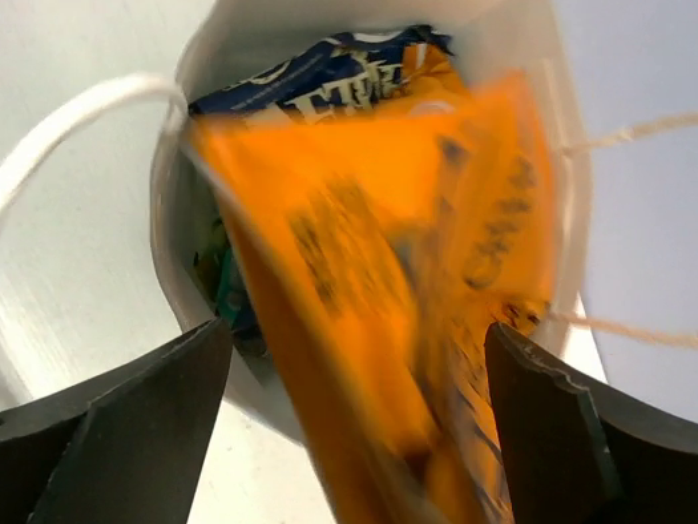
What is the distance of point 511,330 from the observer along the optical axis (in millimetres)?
134

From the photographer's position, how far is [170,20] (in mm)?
420

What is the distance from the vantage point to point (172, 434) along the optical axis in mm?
111

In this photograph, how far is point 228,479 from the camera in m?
0.43

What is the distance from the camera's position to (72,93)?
0.40m

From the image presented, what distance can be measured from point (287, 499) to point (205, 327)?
360 millimetres

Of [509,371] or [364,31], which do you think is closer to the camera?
[509,371]

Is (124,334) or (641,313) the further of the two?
(641,313)

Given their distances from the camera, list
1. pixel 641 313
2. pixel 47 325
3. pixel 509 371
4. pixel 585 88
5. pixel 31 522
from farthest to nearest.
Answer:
pixel 641 313, pixel 585 88, pixel 47 325, pixel 509 371, pixel 31 522

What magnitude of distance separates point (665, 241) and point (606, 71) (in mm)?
156

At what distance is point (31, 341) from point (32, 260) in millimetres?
59

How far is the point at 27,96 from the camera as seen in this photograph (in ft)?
1.27

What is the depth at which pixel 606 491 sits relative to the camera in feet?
0.23

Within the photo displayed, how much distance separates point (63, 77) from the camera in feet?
1.30

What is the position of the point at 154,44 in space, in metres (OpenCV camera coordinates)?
(-0.150, -0.169, 0.416)

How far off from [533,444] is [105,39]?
0.43 m

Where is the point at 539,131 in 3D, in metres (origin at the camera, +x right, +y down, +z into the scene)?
(0.077, -0.053, 0.208)

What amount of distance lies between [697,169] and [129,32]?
0.45 metres

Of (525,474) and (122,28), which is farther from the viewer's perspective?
(122,28)

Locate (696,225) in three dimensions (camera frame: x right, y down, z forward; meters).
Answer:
(0.286, -0.030, 0.410)

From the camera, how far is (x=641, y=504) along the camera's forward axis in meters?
0.06

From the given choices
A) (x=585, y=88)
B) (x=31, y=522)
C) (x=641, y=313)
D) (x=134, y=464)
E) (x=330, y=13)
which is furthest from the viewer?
(x=641, y=313)

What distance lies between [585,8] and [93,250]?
44.1 cm
